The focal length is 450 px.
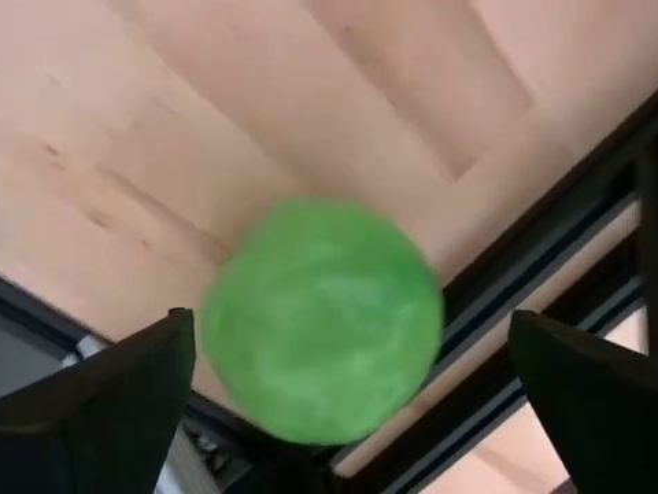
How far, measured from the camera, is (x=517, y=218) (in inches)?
7.98

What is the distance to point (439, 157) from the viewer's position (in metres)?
0.18

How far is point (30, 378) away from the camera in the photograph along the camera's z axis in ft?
0.59

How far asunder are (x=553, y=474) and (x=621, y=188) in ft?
0.64

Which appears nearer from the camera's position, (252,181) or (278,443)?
(252,181)

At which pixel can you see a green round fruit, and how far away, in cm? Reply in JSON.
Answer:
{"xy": [321, 323], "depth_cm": 13.4}

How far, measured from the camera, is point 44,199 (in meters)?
0.16

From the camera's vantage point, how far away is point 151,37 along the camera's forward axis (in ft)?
0.47

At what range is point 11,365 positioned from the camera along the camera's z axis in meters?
0.17

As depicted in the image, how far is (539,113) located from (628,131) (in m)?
0.04

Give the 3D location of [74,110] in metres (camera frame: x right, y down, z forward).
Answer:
(-0.086, -0.046, 0.148)

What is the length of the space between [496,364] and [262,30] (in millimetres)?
191

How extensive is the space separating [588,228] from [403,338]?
0.12m

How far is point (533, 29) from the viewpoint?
0.17 metres

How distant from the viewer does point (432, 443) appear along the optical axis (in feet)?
0.76

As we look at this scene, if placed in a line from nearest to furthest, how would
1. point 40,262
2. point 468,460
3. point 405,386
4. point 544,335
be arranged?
point 544,335, point 405,386, point 40,262, point 468,460

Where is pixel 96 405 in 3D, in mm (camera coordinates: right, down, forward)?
(-34, 23, 65)
